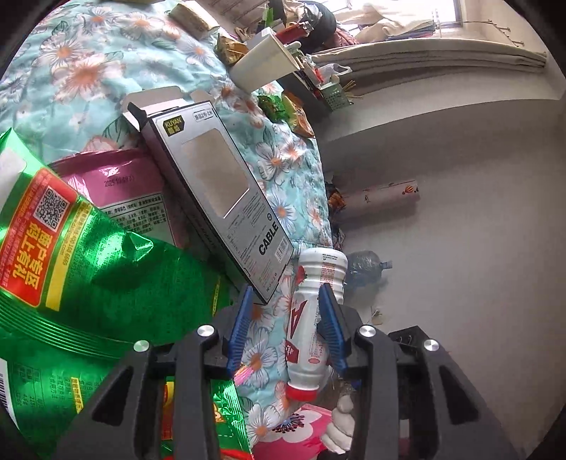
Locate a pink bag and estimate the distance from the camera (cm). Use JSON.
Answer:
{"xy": [124, 184], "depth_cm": 11.0}

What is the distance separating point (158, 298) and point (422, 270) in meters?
1.772

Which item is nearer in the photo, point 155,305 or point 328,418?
point 155,305

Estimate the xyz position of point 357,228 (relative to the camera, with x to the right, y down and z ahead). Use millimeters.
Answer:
(615, -81, 1742)

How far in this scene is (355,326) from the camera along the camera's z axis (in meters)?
0.084

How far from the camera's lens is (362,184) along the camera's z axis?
5.656 feet

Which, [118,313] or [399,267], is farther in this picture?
[399,267]

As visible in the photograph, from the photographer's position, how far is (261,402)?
191 mm

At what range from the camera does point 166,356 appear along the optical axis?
0.211 ft

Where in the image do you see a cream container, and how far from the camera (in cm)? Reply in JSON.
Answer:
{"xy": [265, 67], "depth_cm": 22.3}

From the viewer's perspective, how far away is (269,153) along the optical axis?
0.282 meters

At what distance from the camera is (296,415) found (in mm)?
578

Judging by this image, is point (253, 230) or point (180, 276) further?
point (253, 230)

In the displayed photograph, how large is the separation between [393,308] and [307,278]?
5.342 feet

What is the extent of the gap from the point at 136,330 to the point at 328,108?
4.458ft

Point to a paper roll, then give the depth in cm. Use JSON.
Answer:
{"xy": [382, 198], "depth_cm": 143.9}

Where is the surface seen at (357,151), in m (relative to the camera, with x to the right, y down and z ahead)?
(0.531, -0.619, 1.400)

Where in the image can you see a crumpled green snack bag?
(88,265)

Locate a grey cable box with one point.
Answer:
[219,198]

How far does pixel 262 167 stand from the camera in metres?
0.268

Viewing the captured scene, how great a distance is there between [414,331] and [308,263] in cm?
17.4

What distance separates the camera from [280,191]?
293mm
